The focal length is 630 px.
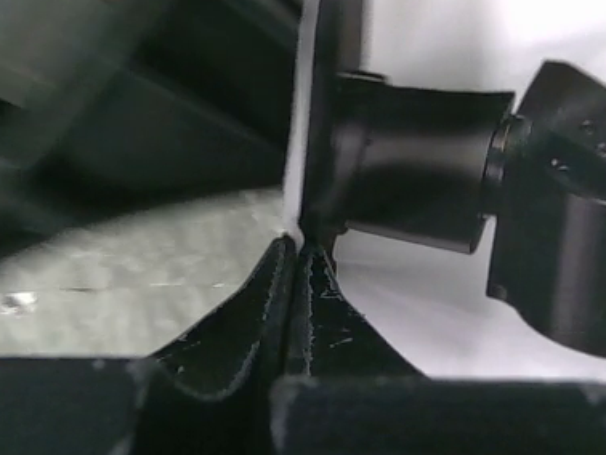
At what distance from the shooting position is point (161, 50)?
11.9 centimetres

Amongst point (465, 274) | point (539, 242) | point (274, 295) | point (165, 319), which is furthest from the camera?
point (165, 319)

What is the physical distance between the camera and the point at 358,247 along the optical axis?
17.8 cm

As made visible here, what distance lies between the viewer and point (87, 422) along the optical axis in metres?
0.033

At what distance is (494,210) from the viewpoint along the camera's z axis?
139mm

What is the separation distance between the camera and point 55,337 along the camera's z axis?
24.7 centimetres

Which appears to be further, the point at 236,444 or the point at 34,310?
the point at 34,310

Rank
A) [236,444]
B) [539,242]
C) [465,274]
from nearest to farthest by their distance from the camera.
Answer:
[236,444] < [539,242] < [465,274]

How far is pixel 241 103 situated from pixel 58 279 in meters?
0.141

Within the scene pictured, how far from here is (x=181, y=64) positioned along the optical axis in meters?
0.123

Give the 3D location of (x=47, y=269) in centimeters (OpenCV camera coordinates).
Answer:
(-9.7, 1.6, 24.2)

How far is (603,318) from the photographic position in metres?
0.126

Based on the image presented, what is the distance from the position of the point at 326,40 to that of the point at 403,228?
4.6 cm

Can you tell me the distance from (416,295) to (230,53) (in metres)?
0.089

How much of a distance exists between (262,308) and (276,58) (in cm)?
5.6

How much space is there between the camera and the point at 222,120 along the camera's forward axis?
5.22 inches

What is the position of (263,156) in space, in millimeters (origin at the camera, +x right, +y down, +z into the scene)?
(-9, -16, 142)

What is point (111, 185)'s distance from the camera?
5.28 inches

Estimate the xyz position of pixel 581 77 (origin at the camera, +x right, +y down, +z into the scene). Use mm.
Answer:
(64, -34, 139)

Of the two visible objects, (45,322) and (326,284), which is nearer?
(326,284)

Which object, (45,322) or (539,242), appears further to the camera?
(45,322)

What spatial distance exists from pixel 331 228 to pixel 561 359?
75 millimetres

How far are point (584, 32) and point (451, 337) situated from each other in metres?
0.089
